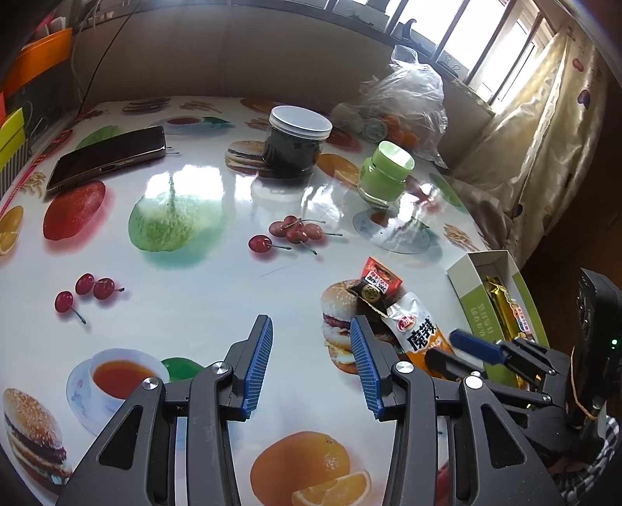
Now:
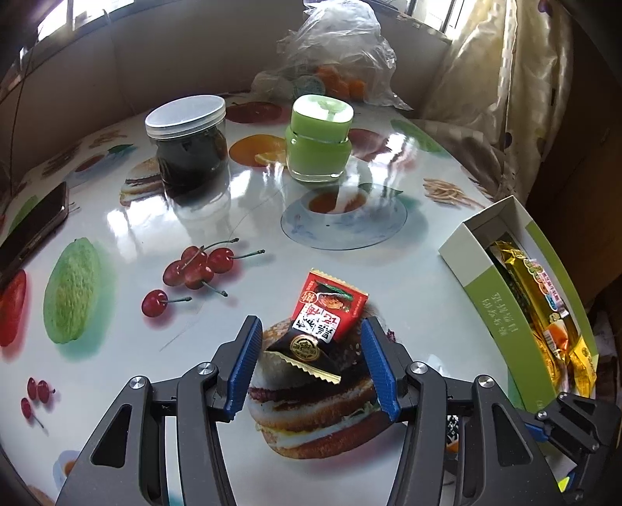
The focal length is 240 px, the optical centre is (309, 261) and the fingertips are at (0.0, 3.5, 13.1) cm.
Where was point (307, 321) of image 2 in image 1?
[372, 279]
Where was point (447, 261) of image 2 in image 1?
[451, 279]
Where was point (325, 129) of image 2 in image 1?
[394, 169]
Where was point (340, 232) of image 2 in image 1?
[388, 239]
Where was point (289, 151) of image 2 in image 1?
[364, 176]
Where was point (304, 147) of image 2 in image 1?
[377, 176]
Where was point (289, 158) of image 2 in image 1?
[363, 181]
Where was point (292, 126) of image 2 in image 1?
[373, 159]
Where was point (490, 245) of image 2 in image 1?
[482, 279]
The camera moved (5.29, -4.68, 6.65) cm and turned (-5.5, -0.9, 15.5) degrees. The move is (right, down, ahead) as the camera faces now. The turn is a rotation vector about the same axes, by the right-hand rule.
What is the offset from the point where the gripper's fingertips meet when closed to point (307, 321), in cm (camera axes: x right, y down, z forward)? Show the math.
In image 1: (372, 279)
Lens distortion: small
With the camera's turn undone = (372, 279) rotated by (5.5, 0.9, -15.5) degrees = (375, 238)
Shift in y = 238 - 321 = -83 px
Pixels from centre = 238 - 261 = -23 px
Depth = (focal length · move down - pixels from centre · move ahead) / shift = (240 · (-4.68) - (-23) · 6.65) / (-83) = (-1123.2 - (-152.95)) / (-83) = -970.25 / (-83) = 11.7 cm
Right of the camera = (x - centre x) · depth / focal length = (307 - 309) · 11.7 / 240 = -0.1 cm
Down from the camera = (y - centre y) · depth / focal length = (321 - 261) · 11.7 / 240 = 2.9 cm
Offset = (right, down, depth) - fingertips = (-0.1, 2.9, 11.7) - (0.0, 3.5, 13.1) = (-0.1, -0.6, -1.4) cm
Between the fingers? yes
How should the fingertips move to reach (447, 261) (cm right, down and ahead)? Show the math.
In image 1: (451, 279)
Lens distortion: too large to triangulate
Estimated depth ≈ 16.9 cm
Right of the camera ≈ 11.1 cm
Down from the camera ≈ 0.0 cm
Offset = (right, down, depth) - fingertips = (11.1, 0.0, 16.9) - (0.0, 3.5, 13.1) = (11.1, -3.5, 3.8) cm
Between the fingers? no
